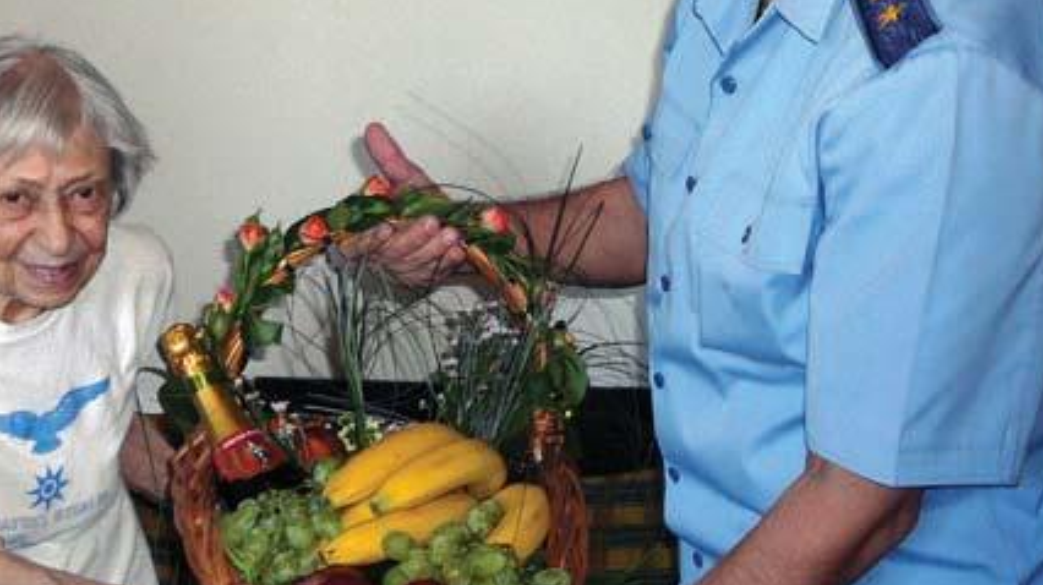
[request] Depth to the bottle in basket @ (226, 422), please.
[reply] 2.07 m
[request] Planning a pinch grasp on the banana @ (402, 522): how wide is it?
[reply] 0.04 m
